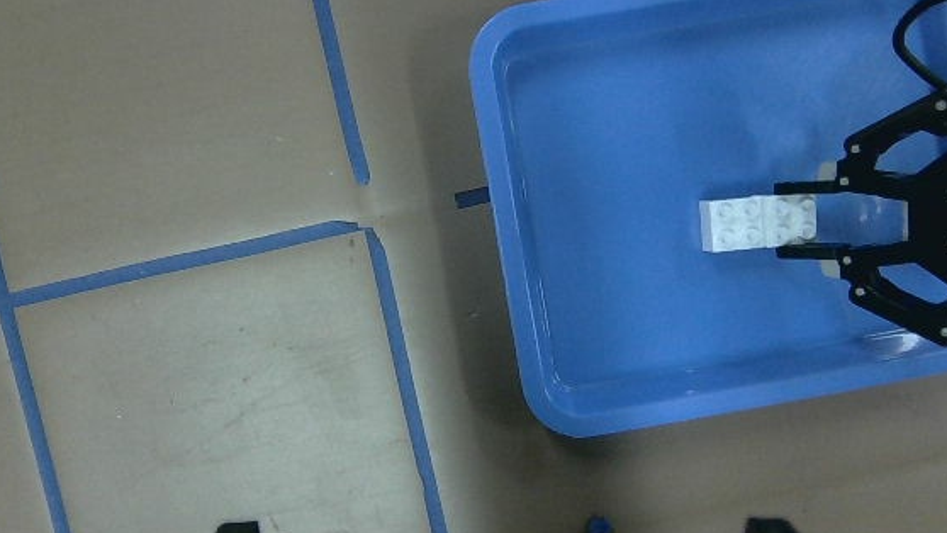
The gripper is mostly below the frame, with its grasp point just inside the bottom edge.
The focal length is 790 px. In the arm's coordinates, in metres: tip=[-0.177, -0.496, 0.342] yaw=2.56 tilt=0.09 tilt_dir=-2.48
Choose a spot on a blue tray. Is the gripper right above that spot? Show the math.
Blue tray: pixel (635, 102)
Spot straight below the gripper: (454, 321)
Offset right in the picture: about 0.119 m
Offset up in the picture: about 0.138 m
Picture right, in the arm's axes = (cos(yaw), sin(yaw)) = (cos(2.56), sin(2.56)) = (-0.836, 0.549)
Picture up, in the arm's axes = (-sin(yaw), cos(yaw)) = (-0.549, -0.836)
Move = offset right * picture right + offset up * picture up = 0.119 * (-0.836, 0.549) + 0.138 * (-0.549, -0.836) = (-0.175, -0.050) m
Target = tip + move = (-0.177, -0.496) + (-0.175, -0.050) = (-0.352, -0.546) m
Length of the move = sqrt((-0.175)^2 + (-0.050)^2) = 0.182 m
Lined up (within 0.02 m)? 0.182 >= 0.02, so no
